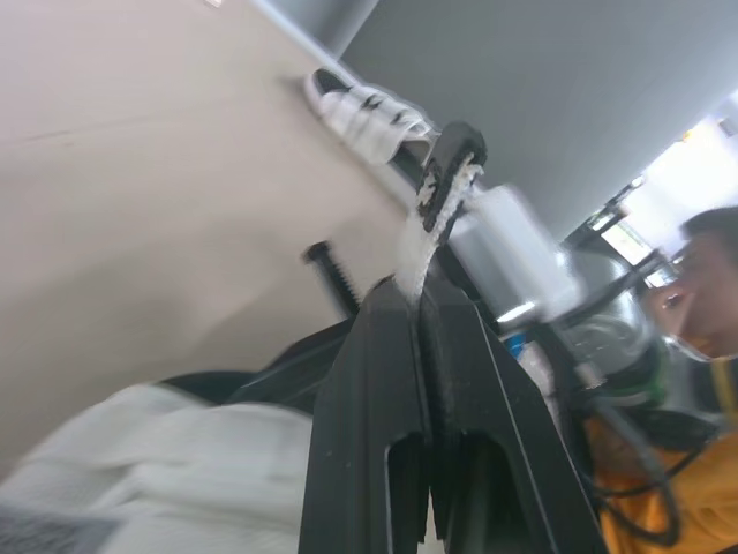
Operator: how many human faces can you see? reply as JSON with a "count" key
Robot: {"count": 1}
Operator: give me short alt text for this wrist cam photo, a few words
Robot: Gripper jaws above a floor, shoe beyond
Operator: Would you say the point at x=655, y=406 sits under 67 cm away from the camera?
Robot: Yes
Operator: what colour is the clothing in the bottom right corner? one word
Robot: Orange
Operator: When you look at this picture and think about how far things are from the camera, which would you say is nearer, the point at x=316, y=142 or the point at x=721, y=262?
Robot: point at x=316, y=142
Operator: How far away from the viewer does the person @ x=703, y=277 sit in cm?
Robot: 84.1
